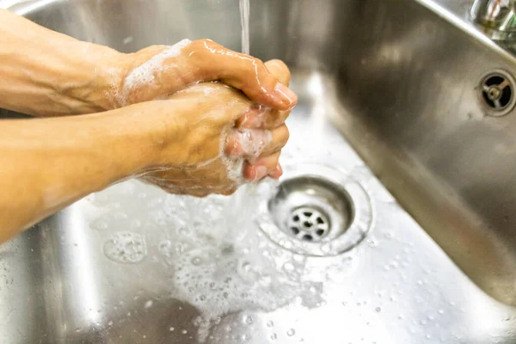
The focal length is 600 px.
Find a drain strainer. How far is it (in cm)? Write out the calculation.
Location: (316, 211)
Edge pixels: (261, 211), (371, 211)
Span in the image = 371 − 261 = 110 px
Actual span ≈ 8.5 cm
Depth = focal length × actual span ÷ span in the image = 600 × 8.5 ÷ 110 = 46.4 cm
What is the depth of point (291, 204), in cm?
46.8
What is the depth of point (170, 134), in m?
0.319
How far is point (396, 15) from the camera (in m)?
0.435
